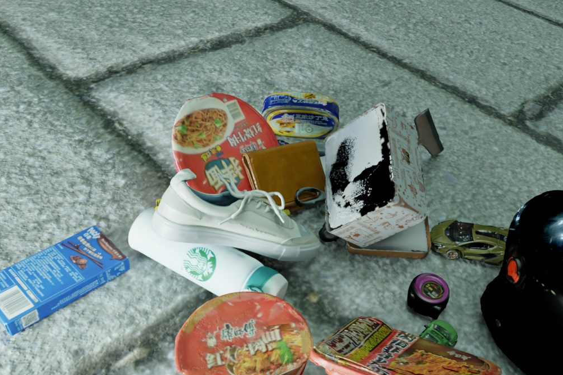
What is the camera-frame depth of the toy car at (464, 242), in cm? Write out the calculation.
Edges: (430, 235), (505, 246)
Real span across the line of sight ≈ 11.8 cm
Span in pixels = √((505 − 430)² + (246 − 235)²) = 76 px
Focal length ≈ 520 px
Distance from the camera = focal length × real span ÷ span in pixels = 520 × 11.8 ÷ 76 = 80.7 cm
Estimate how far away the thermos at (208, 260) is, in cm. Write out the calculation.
Edges: (132, 223), (282, 297)
Real span across the line of sight ≈ 22.2 cm
Span in pixels = √((282 − 132)² + (297 − 223)²) = 167 px
Distance from the camera = focal length × real span ÷ span in pixels = 520 × 22.2 ÷ 167 = 69.1 cm
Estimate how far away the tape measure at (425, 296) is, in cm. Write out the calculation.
Edges: (435, 274), (420, 314)
Real span across the line of sight ≈ 5.9 cm
Span in pixels = √((435 − 420)² + (314 − 274)²) = 43 px
Distance from the camera = focal length × real span ÷ span in pixels = 520 × 5.9 ÷ 43 = 71.3 cm
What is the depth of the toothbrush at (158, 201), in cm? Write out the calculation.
Edges: (155, 203), (289, 209)
Real span across the line of sight ≈ 19.1 cm
Span in pixels = √((289 − 155)² + (209 − 203)²) = 134 px
Distance from the camera = focal length × real span ÷ span in pixels = 520 × 19.1 ÷ 134 = 74.1 cm
